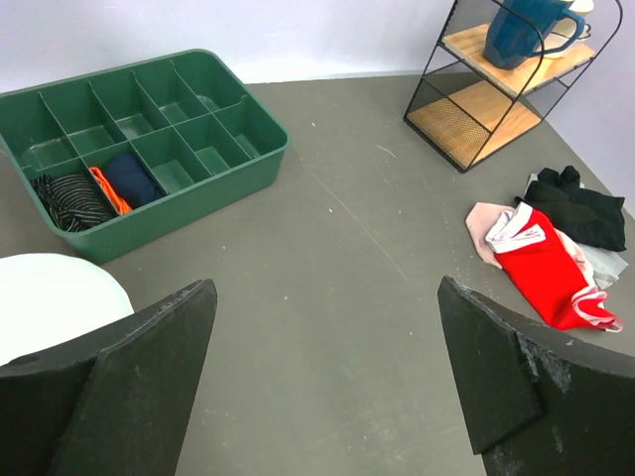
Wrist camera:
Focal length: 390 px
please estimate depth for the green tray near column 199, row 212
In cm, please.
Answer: 51.5
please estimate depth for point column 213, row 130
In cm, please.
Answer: 56.8
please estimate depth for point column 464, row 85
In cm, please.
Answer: 68.9
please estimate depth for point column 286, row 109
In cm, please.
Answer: 68.9
